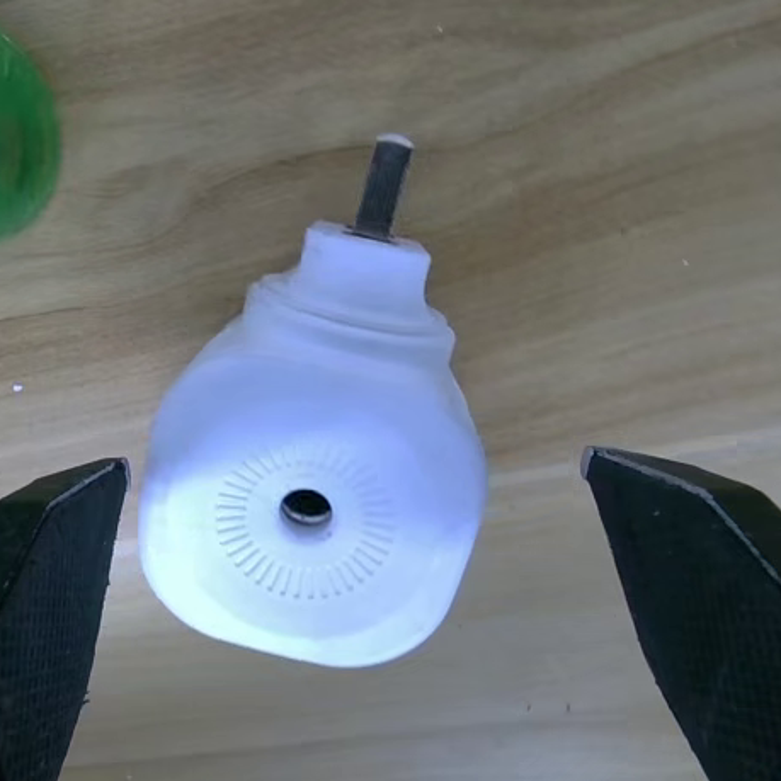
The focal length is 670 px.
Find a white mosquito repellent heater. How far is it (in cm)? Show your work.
Position in the image: (313, 492)
Opposite edges: (186, 370), (470, 419)
Apparent span = √((470 - 186)² + (419 - 370)²) = 288 px
Real span ≈ 4.4 cm
Distance from the camera = focal length × real span / apparent span = 670 × 4.4 / 288 = 10.2 cm
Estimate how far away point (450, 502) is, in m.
0.10
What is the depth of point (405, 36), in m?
0.12
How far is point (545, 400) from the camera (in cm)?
13.5
